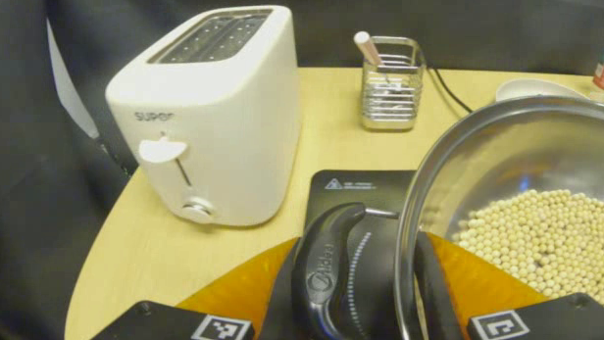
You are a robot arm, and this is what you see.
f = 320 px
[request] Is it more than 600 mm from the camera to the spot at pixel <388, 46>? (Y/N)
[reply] N
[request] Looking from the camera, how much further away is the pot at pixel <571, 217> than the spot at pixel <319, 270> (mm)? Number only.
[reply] 71
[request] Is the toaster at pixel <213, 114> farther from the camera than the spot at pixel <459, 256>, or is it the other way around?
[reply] toaster at pixel <213, 114>
